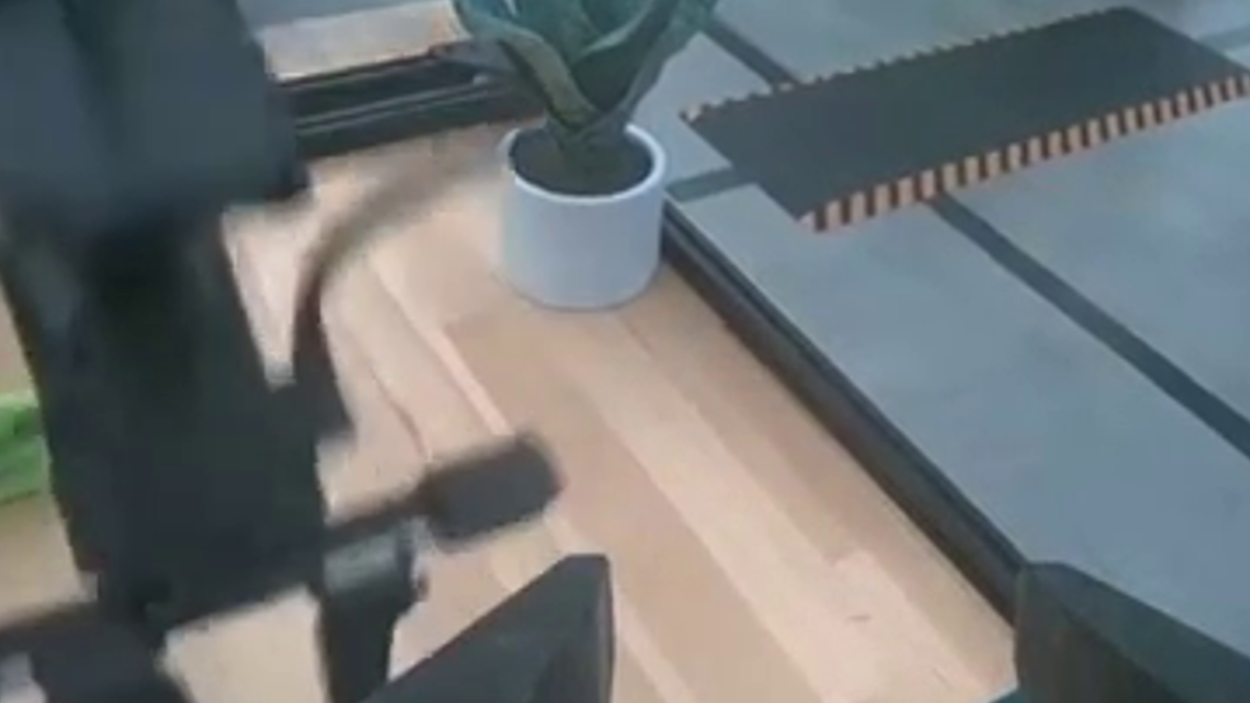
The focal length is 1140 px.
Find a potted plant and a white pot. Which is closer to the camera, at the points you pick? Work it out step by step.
Potted plant: pixel (590, 19), depth ≈ 56.6 cm
White pot: pixel (583, 241), depth ≈ 63.1 cm
Compare the depths: 56.6 < 63.1
Closer to the camera: potted plant
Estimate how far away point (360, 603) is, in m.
0.30
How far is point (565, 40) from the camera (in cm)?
55.9
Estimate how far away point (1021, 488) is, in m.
1.84
